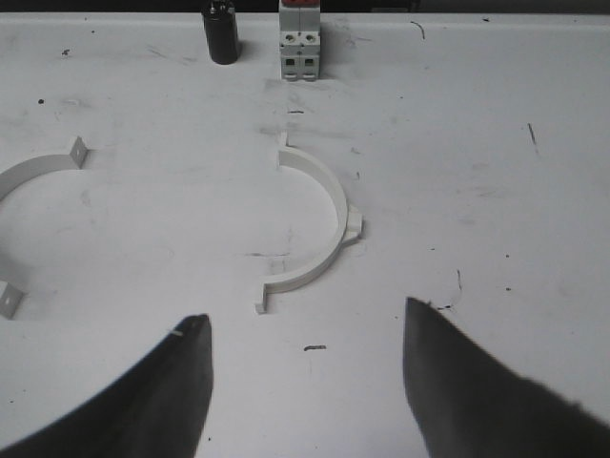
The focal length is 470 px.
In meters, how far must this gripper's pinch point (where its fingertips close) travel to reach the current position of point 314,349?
0.215

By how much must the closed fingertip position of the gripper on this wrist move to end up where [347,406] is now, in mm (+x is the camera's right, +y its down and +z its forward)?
(26, 90, 189)

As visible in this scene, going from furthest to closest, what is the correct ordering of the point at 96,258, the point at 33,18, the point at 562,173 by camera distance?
the point at 33,18
the point at 562,173
the point at 96,258

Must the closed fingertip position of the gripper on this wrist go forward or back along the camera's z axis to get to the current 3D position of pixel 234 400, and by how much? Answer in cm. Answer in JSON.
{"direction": "forward", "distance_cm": 19.1}

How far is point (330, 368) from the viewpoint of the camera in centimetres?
31.7

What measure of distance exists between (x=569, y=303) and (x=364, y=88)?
0.816 feet

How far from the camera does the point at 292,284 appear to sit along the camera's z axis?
13.54 inches

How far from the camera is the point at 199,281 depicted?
1.143 ft

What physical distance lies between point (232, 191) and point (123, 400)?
31.6 cm

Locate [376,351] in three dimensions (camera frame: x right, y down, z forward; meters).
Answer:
(0.051, 0.091, 0.322)

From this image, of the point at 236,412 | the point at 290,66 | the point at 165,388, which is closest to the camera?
the point at 165,388

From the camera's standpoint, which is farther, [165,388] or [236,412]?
[236,412]

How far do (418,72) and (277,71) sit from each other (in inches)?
5.33

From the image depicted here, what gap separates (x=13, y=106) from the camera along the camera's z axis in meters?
0.433

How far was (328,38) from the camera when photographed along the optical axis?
475 millimetres

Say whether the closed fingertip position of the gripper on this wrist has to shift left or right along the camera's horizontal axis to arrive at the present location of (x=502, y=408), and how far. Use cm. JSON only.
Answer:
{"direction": "right", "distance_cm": 2.7}

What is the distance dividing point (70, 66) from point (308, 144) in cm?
24.8

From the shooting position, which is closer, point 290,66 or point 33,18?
point 290,66

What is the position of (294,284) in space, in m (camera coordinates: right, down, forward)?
(-0.006, 0.049, 0.345)

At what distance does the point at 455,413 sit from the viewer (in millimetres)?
85

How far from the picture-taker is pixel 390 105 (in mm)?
432

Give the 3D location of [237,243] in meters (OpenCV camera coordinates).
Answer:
(-0.050, 0.020, 0.364)

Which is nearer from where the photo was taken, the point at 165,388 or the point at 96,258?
the point at 165,388

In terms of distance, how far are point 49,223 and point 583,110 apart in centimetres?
46.9

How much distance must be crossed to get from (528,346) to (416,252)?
98 millimetres

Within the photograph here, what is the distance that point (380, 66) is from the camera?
0.456 metres

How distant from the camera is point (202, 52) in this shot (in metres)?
0.466
